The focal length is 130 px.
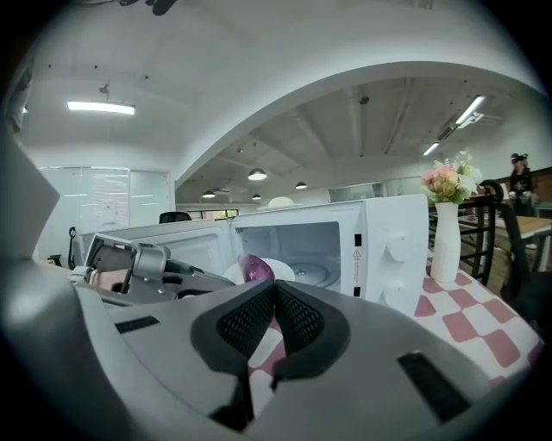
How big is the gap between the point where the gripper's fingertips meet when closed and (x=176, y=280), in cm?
10.4

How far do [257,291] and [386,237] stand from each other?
0.188 meters

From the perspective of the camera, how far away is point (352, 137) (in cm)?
306.4

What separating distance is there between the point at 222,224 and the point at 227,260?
0.334ft

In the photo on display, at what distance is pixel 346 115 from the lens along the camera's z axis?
7.685 ft

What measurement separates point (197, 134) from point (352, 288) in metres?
3.047

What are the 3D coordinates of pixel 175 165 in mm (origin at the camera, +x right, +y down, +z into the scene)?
(-2530, -1314, 2608)

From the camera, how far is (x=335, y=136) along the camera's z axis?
10.290ft

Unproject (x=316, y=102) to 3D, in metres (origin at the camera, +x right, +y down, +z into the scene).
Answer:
(0.784, -2.393, 2.106)

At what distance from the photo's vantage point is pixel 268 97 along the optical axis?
1097mm

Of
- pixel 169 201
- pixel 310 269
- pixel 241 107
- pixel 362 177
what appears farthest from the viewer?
pixel 362 177

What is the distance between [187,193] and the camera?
4.491 meters

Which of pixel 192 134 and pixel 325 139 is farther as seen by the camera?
pixel 325 139

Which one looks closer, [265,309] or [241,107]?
[265,309]

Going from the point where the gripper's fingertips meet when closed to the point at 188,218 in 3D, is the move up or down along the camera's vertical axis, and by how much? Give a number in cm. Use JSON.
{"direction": "up", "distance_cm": 5.8}

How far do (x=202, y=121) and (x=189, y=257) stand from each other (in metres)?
2.867

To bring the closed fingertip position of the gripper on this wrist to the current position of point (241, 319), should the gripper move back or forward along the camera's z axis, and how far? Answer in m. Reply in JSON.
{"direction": "back", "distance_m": 0.040}

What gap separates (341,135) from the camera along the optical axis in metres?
3.061

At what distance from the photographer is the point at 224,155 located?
11.904 ft

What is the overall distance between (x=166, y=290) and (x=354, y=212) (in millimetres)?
281

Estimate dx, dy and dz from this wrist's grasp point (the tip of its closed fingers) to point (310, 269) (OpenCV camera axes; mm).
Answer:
(118, 117, 311)

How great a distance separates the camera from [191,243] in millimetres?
275

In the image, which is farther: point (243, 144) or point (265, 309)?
point (243, 144)

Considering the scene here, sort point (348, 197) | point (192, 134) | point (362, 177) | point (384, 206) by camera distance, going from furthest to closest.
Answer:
point (348, 197) > point (362, 177) > point (192, 134) > point (384, 206)

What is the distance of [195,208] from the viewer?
16.168ft

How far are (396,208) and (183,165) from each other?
3.417 meters

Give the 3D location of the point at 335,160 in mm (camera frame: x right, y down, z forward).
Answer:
(2160, -2212, 4479)
